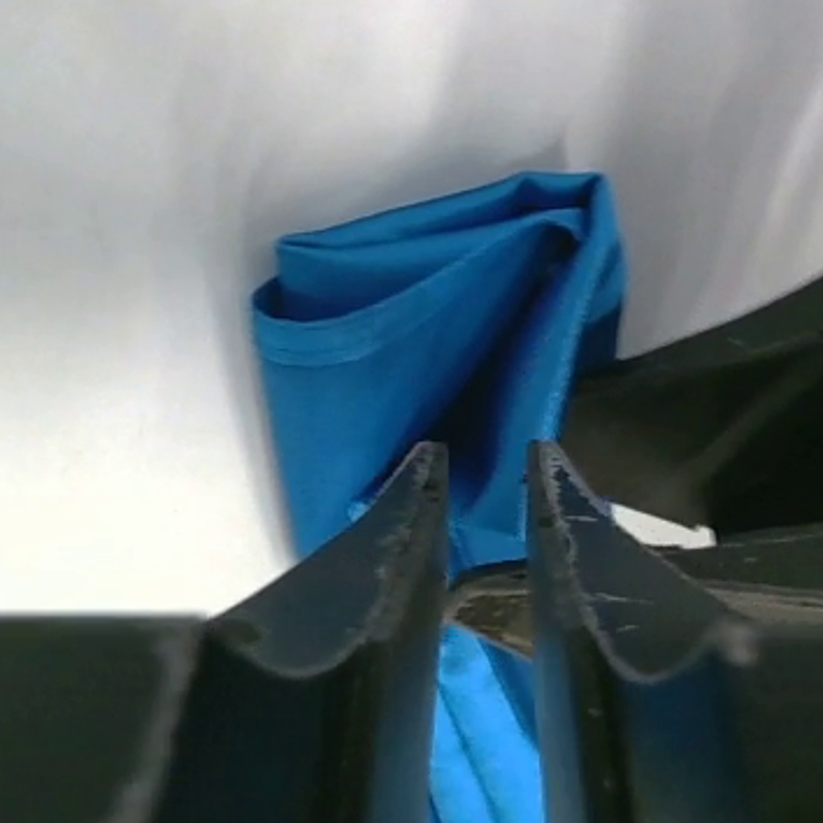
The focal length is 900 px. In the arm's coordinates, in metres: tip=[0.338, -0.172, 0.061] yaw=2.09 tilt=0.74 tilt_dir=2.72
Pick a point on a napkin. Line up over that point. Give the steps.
Napkin: pixel (419, 335)
Going straight down, the gripper lands at: (345, 365)
Offset right in the image ~ 0.016 m
Offset up in the image ~ 0.002 m
Image right, in the arm's axes = (cos(yaw), sin(yaw)) = (cos(2.09), sin(2.09)) = (-0.496, 0.868)
Image up, in the arm's axes = (-sin(yaw), cos(yaw)) = (-0.868, -0.496)
Move = offset right * image right + offset up * image up = 0.016 * (-0.496, 0.868) + 0.002 * (-0.868, -0.496) = (-0.010, 0.013) m
Target = tip + move = (0.338, -0.172) + (-0.010, 0.013) = (0.328, -0.159) m
Distance to move = sqrt((-0.010)**2 + 0.013**2) = 0.016 m
Lined up to begin with (within 0.02 m)? 0.016 < 0.02, so yes
